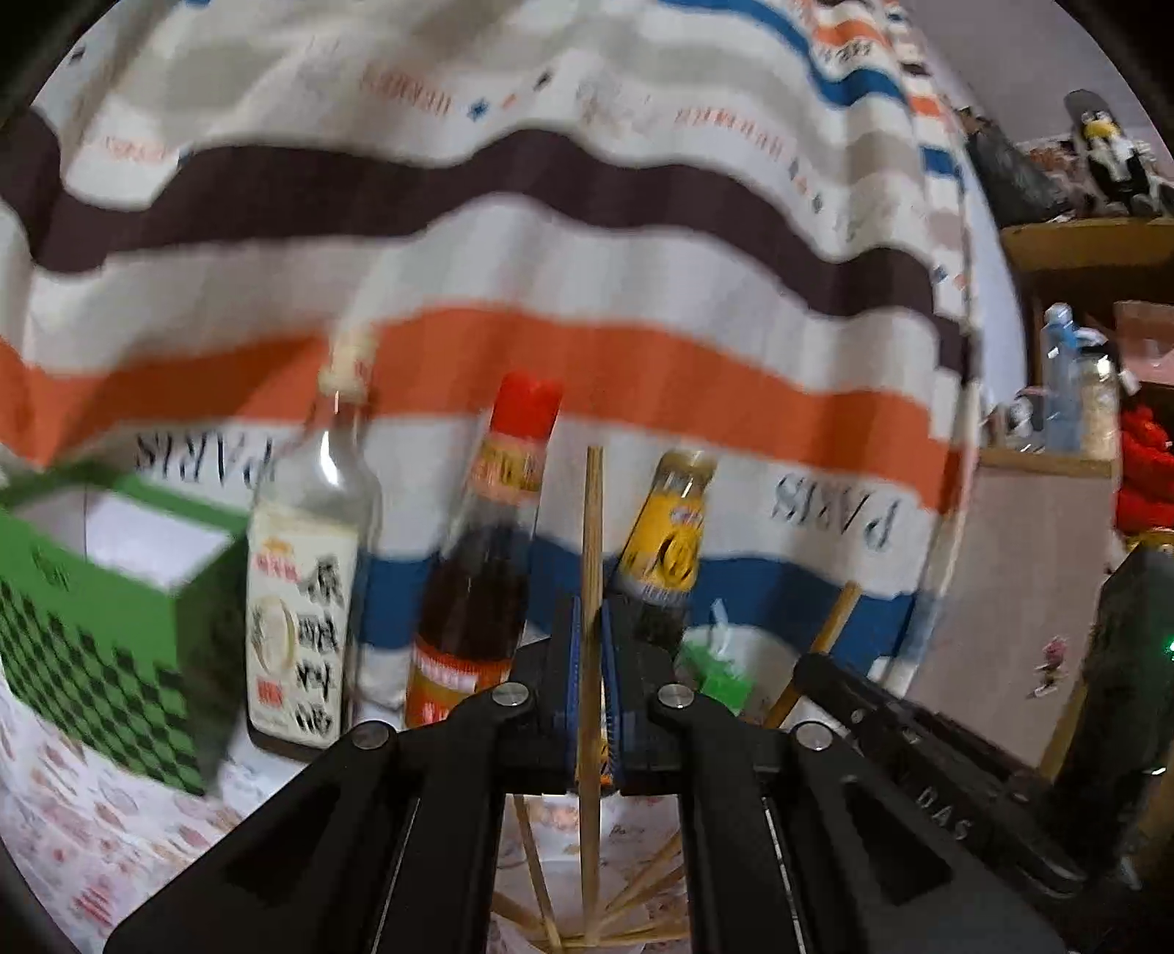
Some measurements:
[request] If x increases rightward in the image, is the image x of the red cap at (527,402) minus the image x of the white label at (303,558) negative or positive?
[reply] Positive
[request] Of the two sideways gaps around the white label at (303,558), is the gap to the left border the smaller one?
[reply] Yes
